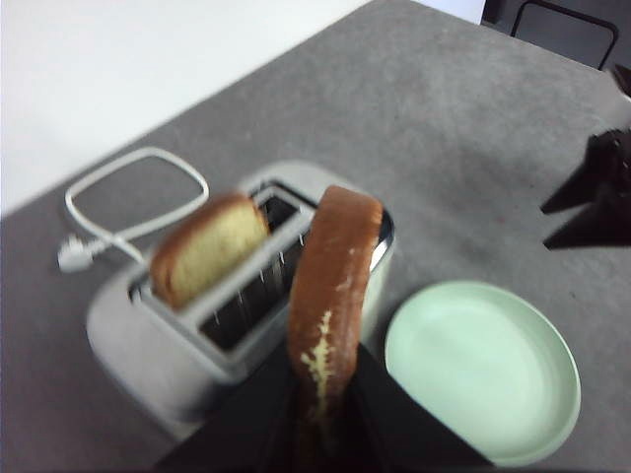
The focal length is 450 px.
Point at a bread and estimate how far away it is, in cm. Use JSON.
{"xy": [330, 297], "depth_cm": 8.9}
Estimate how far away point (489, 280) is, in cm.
57.8
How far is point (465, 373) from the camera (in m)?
0.495
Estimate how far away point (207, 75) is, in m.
0.799
